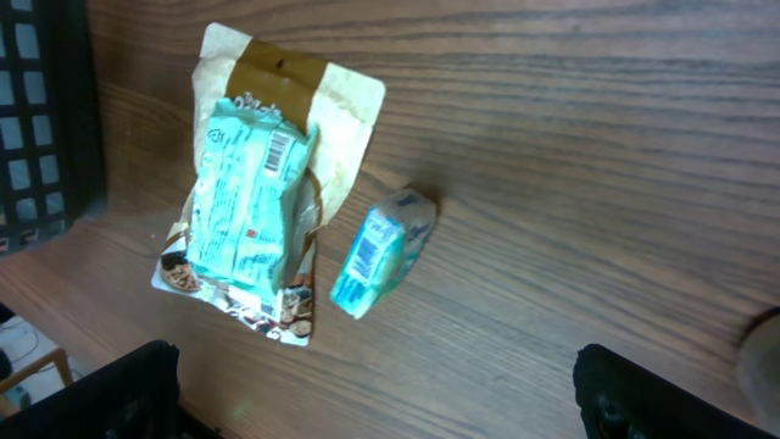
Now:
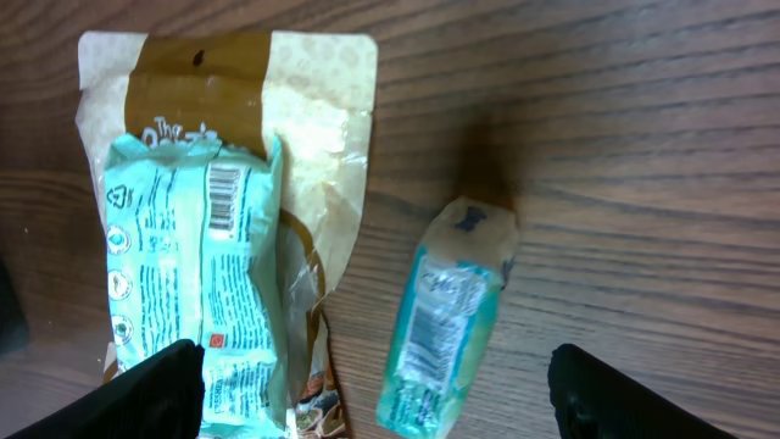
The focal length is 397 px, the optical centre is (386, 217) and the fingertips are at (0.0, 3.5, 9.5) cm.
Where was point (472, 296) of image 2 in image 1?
[389, 236]
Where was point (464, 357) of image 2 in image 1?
[381, 268]
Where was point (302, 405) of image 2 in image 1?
[289, 289]
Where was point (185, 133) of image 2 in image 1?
[261, 106]
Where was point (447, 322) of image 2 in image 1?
[376, 246]
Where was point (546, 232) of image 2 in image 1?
[452, 221]
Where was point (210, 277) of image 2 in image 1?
[257, 196]
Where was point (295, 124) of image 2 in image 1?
[328, 120]
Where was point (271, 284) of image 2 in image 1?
[290, 209]
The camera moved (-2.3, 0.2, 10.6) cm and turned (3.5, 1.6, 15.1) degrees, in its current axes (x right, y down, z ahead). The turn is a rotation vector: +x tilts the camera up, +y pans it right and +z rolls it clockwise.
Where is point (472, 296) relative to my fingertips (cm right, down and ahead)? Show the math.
Same point in image 1: (389, 236)
Lens distortion: small
Corrected for the turn = (389, 236) rotated by (-3.5, -1.6, -15.1) degrees = (386, 260)
Disparity in x = 386 − 472 = -86 px
Pixels from centre = 386 − 386 = 0 px
Depth = (focal length × move right − pixels from centre × move ahead) / disparity = (397 × (-2.3) − 0 × 10.6) / (-86) = (-913.1 − 0) / (-86) = -913.1 / (-86) = 10.6 cm
Right of the camera = (x − centre x) × depth / focal length = (472 − 386) × 10.6 / 397 = 2.3 cm
Down from the camera = (y − centre y) × depth / focal length = (296 − 217) × 10.6 / 397 = 2.1 cm
Offset = (right, down, depth) − fingertips = (2.3, 2.1, 10.6) − (0.0, 3.5, 9.5) = (2.3, -1.4, 1.1) cm
Is that point where the fingertips would close? no
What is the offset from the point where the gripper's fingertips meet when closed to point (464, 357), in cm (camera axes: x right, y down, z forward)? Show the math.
Same point in image 1: (381, 268)
Lens distortion: small
Corrected for the turn = (381, 268) rotated by (-3.5, -1.6, -15.1) degrees = (387, 294)
Disparity in x = 387 − 464 = -77 px
Pixels from centre = 387 − 386 = 1 px
Depth = (focal length × move right − pixels from centre × move ahead) / disparity = (397 × (-2.3) − 1 × 10.6) / (-77) = (-913.1 − 10.6) / (-77) = -923.7 / (-77) = 12.0 cm
Right of the camera = (x − centre x) × depth / focal length = (464 − 386) × 12.0 / 397 = 2.4 cm
Down from the camera = (y − centre y) × depth / focal length = (357 − 217) × 12.0 / 397 = 4.2 cm
Offset = (right, down, depth) − fingertips = (2.4, 4.2, 12.0) − (0.0, 3.5, 9.5) = (2.4, 0.7, 2.5) cm
Is that point where the fingertips would close? no
